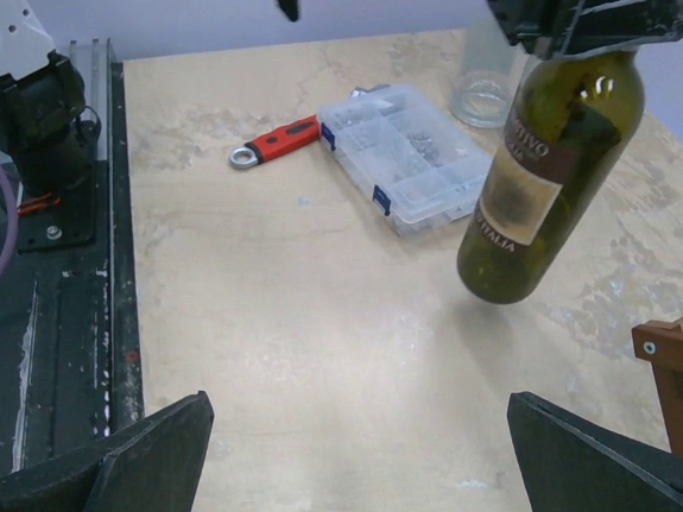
Q1. Suppose someone pokes the wine bottle at (574, 121) so it slides right in the picture; does it go toward the centre or away from the centre of the frame?
A1. away from the centre

Q2. Say the wine bottle at (574, 121) is blown rightward. Does it drift toward the middle or the edge of the image?
A2. the edge

